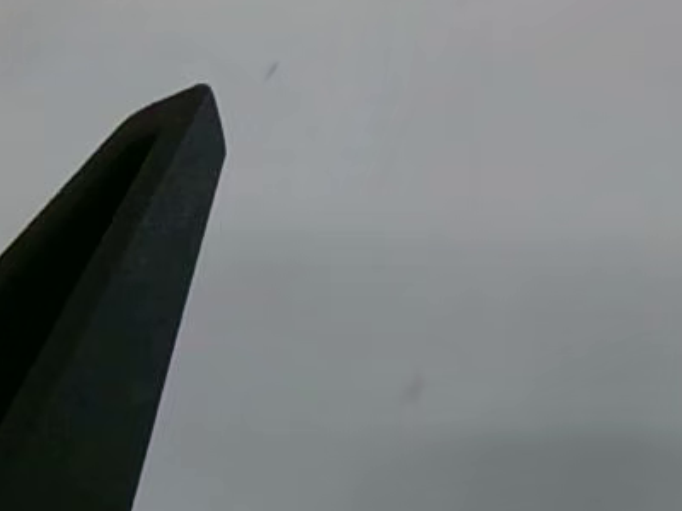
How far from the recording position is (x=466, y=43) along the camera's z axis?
0.987ft

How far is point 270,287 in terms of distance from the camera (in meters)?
0.313

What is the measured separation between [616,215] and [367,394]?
0.085 m

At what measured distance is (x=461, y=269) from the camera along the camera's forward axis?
307 millimetres

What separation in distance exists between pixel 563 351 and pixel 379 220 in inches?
2.48

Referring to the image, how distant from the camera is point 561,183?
30.1 centimetres

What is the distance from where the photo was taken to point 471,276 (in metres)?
0.307

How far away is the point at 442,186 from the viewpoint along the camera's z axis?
0.305m

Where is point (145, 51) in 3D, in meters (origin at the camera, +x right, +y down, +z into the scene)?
(-0.052, -0.056, 0.312)

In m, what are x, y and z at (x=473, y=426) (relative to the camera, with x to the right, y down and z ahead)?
(0.038, 0.048, 0.311)

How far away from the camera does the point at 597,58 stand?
0.297m

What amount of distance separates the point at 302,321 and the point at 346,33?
8.0cm

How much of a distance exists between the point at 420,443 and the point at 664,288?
8.0cm

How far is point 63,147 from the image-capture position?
0.317 meters

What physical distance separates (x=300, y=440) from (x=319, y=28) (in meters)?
0.114

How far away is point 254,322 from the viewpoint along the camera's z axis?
0.315 m

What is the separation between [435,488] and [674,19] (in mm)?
147

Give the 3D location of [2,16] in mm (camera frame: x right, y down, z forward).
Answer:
(-90, -66, 315)
